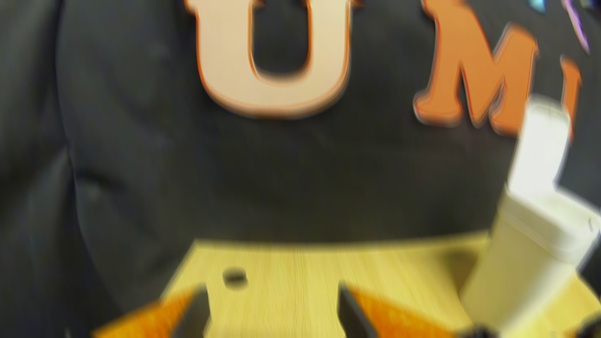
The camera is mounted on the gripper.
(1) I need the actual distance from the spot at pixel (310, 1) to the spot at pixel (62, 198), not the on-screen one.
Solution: It's about 64.2 cm.
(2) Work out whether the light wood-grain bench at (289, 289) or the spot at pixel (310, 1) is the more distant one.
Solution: That would be the light wood-grain bench at (289, 289).
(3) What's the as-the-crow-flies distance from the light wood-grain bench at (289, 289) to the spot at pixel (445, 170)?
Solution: ~48.2 cm
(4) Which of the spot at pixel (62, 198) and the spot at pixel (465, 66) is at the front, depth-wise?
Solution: That would be the spot at pixel (62, 198).
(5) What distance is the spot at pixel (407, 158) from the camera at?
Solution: It's about 54.0 cm away.
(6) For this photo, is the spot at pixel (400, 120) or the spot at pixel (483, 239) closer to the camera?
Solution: The spot at pixel (400, 120) is in front.
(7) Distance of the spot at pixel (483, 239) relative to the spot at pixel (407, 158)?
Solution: Straight line: 47.6 cm.
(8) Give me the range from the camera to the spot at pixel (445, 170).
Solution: Around 55.3 cm.
